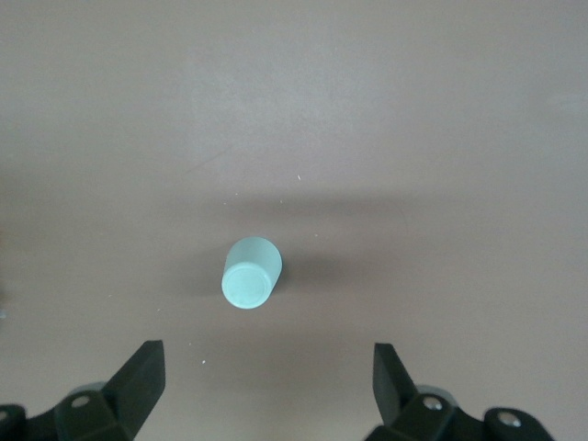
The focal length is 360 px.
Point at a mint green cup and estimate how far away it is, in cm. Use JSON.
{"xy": [254, 259], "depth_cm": 41.0}
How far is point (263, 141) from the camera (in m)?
0.45
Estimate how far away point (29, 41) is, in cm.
42.6
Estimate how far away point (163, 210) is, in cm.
46.9
